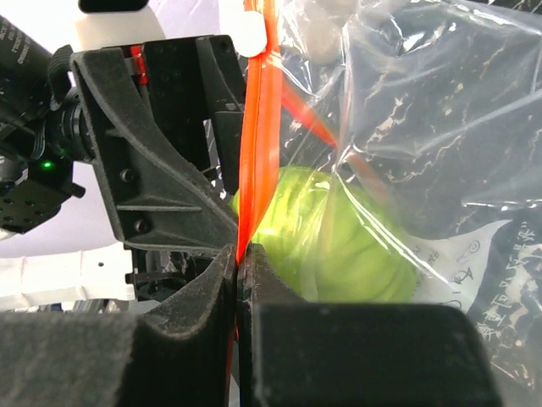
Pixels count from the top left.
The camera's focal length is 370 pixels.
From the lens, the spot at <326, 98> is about 16 inches away.
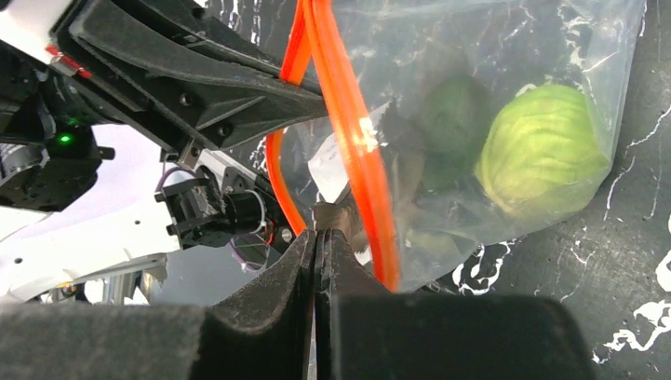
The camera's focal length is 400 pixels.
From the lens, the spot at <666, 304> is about 12 inches away.
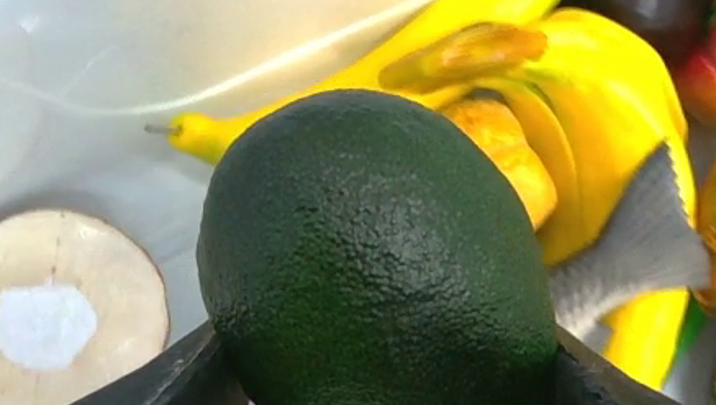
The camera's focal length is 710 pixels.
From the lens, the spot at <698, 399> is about 12 inches away.
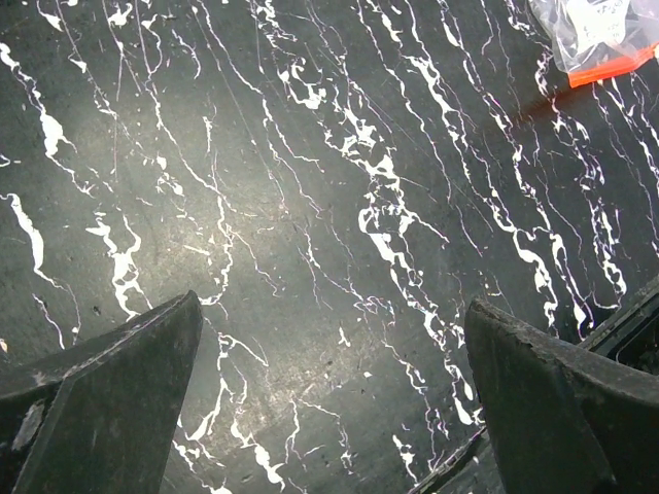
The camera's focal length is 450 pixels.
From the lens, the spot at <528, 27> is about 20 inches away.
